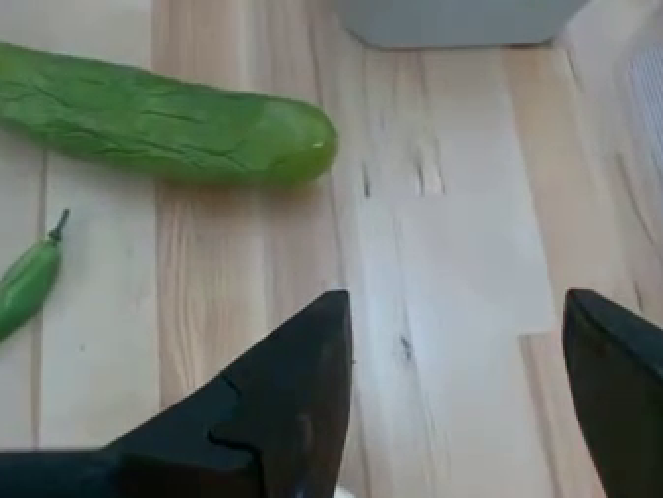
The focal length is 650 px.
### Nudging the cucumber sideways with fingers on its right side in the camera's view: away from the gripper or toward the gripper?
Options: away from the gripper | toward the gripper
away from the gripper

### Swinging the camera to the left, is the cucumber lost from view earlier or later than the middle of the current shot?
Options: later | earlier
later

